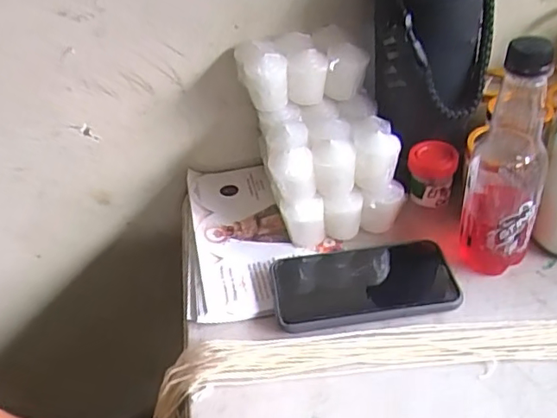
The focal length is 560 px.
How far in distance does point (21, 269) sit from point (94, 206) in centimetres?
13.5

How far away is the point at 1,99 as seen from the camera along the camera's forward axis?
57.5cm

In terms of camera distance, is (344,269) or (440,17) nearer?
(440,17)

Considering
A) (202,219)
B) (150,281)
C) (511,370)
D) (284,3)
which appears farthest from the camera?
(150,281)

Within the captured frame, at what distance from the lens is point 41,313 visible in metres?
0.765

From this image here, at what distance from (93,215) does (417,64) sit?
41.0cm

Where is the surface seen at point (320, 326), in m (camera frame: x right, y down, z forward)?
(0.034, 0.095, 0.455)

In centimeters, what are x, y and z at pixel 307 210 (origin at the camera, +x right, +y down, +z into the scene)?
(2.7, 0.1, 51.4)

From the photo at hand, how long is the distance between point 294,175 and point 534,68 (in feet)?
0.681

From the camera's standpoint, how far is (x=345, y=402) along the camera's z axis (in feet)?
1.347

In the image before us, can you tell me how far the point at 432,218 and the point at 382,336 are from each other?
0.505ft

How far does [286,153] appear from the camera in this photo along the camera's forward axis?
0.493 meters

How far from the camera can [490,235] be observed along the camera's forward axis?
0.458m

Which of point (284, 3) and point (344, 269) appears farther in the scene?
point (284, 3)

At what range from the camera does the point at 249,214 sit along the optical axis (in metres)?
0.593

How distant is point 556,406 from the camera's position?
15.46 inches

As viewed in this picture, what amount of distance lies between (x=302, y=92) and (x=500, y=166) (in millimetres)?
194

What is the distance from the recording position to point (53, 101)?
23.06 inches

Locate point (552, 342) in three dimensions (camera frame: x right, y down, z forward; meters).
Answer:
(0.211, 0.103, 0.430)

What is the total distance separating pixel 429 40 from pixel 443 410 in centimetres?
30.9

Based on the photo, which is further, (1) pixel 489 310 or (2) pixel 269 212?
(2) pixel 269 212

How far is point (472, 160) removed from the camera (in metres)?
0.462

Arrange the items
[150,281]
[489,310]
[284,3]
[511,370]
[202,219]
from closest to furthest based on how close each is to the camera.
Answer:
[511,370] < [489,310] < [202,219] < [284,3] < [150,281]
